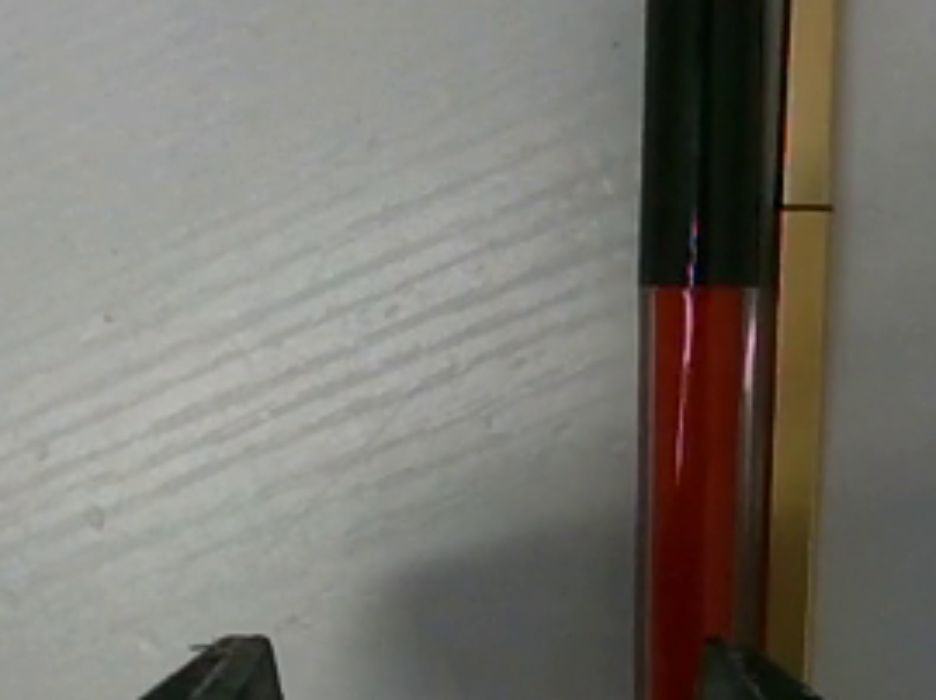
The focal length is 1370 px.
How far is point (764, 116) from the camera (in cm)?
15.6
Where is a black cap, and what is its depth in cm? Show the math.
Position in the image: (705, 171)
Edges: (646, 112), (764, 112)
Apparent size = 764 - 646 = 118 px
Real size ~ 1.3 cm
Depth = focal length * real size / apparent size = 1370 * 1.3 / 118 = 15.1 cm
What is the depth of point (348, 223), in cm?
16.8
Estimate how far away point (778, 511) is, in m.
0.159
